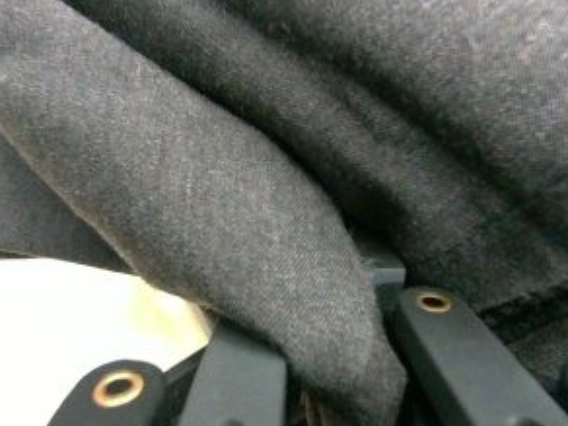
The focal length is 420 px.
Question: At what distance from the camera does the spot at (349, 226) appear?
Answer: About 8.6 cm.

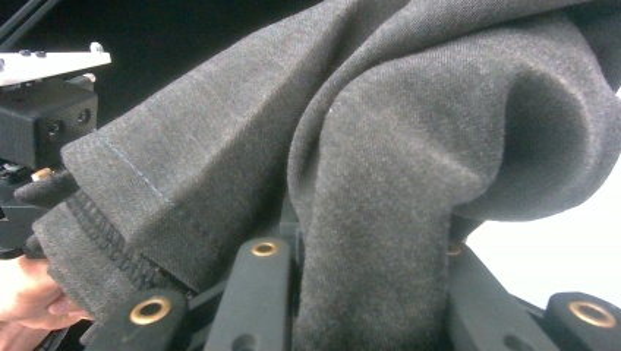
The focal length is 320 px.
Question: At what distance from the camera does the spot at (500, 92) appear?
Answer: About 6.3 cm.

